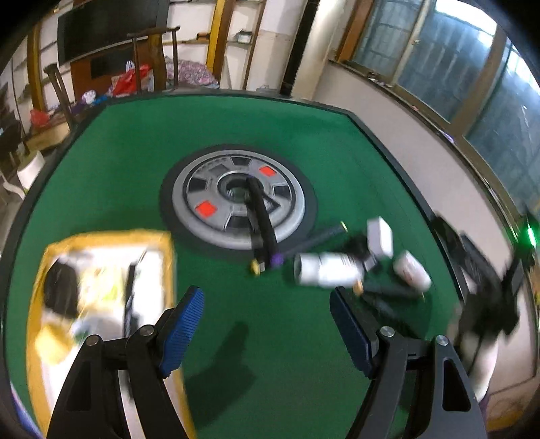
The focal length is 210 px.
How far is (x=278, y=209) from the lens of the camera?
284mm

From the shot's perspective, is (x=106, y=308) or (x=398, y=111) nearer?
(x=106, y=308)

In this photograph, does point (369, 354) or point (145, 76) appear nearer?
point (369, 354)

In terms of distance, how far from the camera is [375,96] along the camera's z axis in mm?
1095

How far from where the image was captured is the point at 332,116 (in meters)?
0.556

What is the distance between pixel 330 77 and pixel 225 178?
1929 mm

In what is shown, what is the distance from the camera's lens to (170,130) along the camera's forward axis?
1.150 ft

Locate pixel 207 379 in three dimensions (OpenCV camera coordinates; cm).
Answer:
(-5.5, 13.7, 15.2)

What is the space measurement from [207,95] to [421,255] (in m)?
0.652

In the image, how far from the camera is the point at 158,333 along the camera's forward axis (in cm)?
6.9

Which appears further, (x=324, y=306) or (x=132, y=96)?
(x=132, y=96)

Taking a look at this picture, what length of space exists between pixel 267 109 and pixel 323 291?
1.547 feet

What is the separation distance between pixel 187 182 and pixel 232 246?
0.404 feet

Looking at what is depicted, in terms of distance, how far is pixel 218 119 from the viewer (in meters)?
0.401

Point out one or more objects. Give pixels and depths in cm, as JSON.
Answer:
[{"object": "green table", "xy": [134, 142], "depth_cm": 31.4}, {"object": "white bottle", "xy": [323, 270], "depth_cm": 21.2}, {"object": "white case", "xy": [380, 236], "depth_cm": 24.6}, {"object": "yellow-rimmed tray", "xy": [100, 236], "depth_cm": 16.4}, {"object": "black stick", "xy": [261, 216], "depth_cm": 24.6}]

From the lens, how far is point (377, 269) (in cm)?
26.2

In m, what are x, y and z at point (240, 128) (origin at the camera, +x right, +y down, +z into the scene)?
(-0.055, -0.216, 0.392)

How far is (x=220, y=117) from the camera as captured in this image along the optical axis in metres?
0.408
